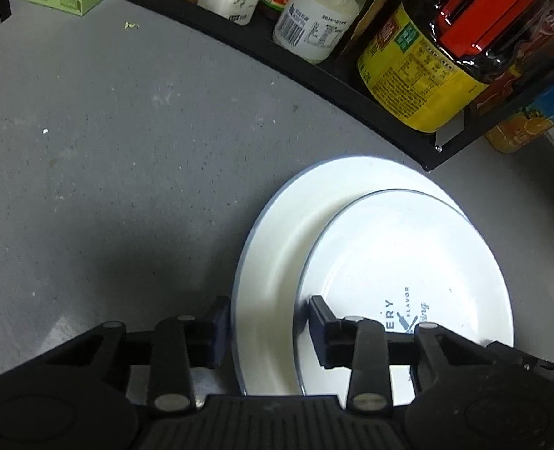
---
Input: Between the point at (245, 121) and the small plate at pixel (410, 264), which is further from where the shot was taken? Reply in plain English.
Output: The point at (245, 121) is further.
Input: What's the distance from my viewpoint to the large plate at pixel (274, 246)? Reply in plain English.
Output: The camera is 166mm from the large plate at pixel (274, 246).
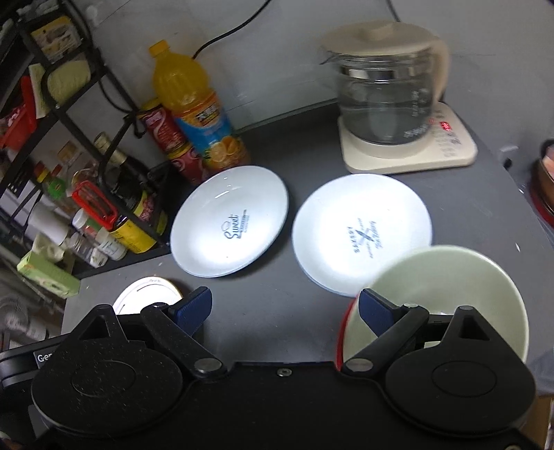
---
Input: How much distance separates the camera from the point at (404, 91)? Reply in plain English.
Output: Roughly 251mm from the viewpoint.
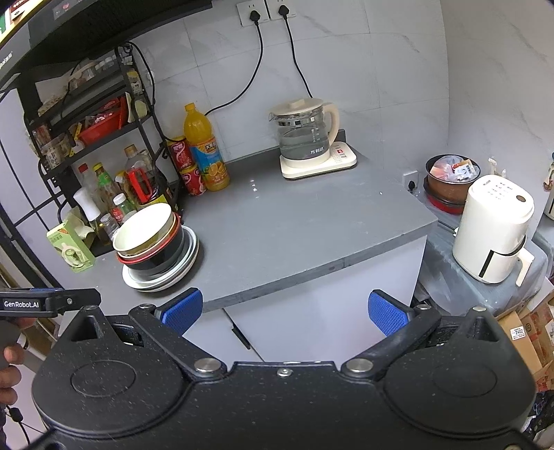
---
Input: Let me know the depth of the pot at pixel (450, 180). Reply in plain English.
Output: About 763mm from the camera.
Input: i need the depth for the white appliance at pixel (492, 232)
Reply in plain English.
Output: Its depth is about 481mm.
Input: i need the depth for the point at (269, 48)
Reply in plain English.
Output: Around 628mm.
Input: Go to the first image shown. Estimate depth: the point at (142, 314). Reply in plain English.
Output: Maybe 167mm.
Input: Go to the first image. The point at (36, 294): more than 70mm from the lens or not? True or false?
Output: True.
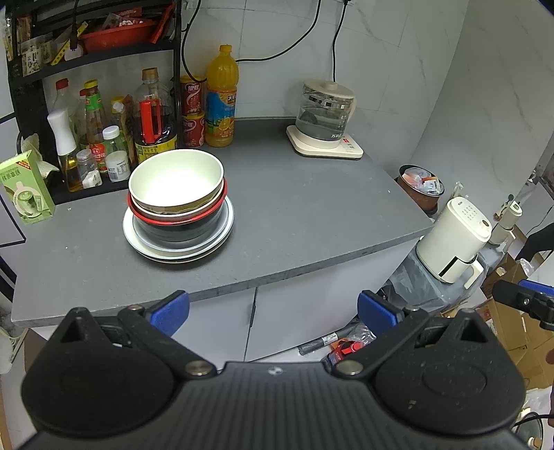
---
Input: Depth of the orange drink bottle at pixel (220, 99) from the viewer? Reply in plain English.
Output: Depth: 565mm.
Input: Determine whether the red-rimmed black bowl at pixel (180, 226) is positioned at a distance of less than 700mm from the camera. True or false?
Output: True.
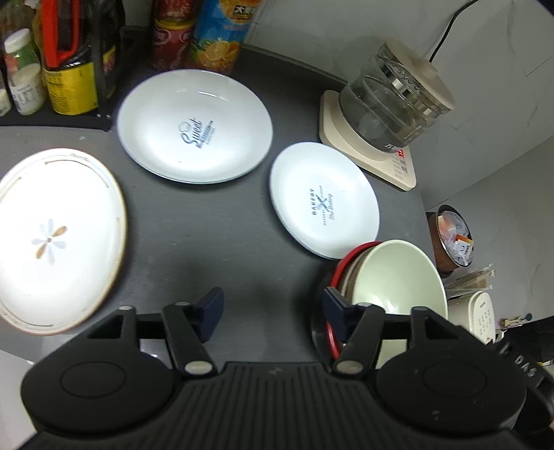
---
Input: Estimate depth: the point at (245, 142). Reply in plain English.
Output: Approximately 323mm.
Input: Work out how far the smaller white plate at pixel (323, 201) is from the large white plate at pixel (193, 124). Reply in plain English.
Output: It's about 207mm.
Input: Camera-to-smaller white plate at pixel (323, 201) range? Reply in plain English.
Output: I'd estimate 352mm.
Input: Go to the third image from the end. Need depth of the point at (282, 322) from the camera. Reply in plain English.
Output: Its depth is about 557mm.
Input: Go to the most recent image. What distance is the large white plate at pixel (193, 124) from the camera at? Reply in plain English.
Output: About 313mm.
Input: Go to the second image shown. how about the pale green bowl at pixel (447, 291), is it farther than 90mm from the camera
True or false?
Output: True.
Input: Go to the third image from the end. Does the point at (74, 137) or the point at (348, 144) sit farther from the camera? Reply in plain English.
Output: The point at (348, 144) sits farther back.
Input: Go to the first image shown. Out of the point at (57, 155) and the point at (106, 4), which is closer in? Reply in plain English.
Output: The point at (57, 155).
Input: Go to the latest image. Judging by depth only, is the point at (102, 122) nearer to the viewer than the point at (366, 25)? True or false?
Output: True.
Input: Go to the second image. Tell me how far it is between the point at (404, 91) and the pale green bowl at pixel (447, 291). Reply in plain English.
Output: Estimated: 226mm.
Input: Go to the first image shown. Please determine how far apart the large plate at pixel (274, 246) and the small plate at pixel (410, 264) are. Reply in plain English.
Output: approx 92mm
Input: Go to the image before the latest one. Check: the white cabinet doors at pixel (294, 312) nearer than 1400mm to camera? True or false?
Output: True.
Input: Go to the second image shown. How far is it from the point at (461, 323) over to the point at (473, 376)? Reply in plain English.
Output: I'd say 29mm.
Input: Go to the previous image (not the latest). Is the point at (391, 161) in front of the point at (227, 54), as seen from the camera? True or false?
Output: False.
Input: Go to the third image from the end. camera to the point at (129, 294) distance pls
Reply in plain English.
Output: Depth: 504mm.
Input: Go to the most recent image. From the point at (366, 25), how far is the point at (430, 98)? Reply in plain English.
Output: Around 188mm.
